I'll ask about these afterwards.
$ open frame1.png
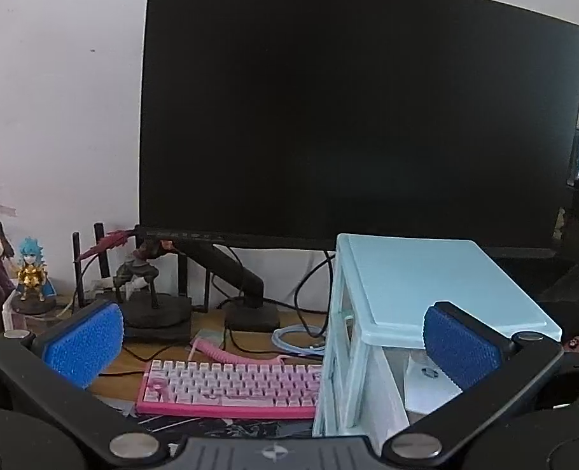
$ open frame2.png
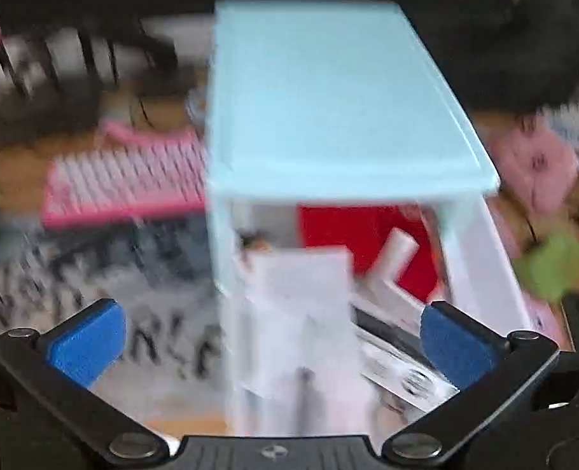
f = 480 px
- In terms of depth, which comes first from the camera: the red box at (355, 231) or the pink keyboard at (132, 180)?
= red box
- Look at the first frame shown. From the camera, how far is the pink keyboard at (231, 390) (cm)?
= 63.5
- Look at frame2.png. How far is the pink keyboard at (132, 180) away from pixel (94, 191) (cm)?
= 5.2
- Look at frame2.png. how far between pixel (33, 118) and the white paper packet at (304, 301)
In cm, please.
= 60.5
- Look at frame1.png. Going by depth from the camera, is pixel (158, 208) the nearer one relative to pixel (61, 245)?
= yes
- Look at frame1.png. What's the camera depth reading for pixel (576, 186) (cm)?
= 76.8
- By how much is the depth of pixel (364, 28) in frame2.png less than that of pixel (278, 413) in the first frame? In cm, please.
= 26.0
